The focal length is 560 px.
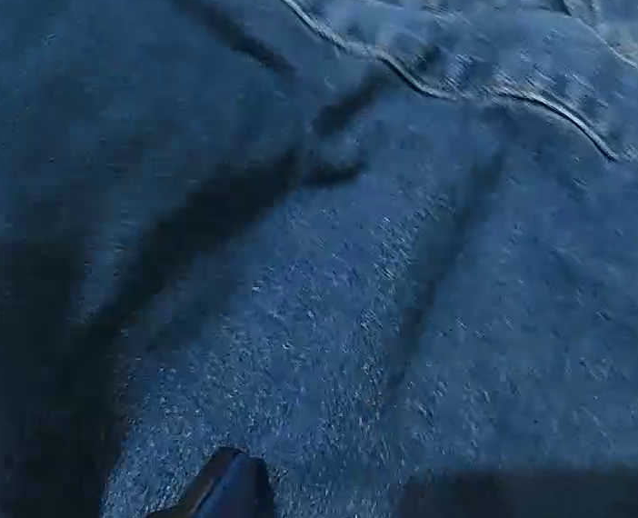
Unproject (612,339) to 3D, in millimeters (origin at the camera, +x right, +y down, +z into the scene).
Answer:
(60, 17, 104)

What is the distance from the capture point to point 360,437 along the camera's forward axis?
0.113 metres

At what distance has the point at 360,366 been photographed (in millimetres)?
119

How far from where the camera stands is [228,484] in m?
0.099

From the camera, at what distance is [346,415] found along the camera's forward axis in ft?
0.380

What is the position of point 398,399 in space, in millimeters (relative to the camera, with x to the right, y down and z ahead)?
(16, 30, 115)

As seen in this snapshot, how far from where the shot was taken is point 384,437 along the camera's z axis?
0.368 ft

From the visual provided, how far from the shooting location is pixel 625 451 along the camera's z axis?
0.304 feet

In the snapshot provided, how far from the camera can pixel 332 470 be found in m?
0.111

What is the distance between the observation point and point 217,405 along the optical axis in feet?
0.394

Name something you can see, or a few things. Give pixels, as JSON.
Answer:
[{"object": "dark blue denim jacket", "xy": [540, 274]}]

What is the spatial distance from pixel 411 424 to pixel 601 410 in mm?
39
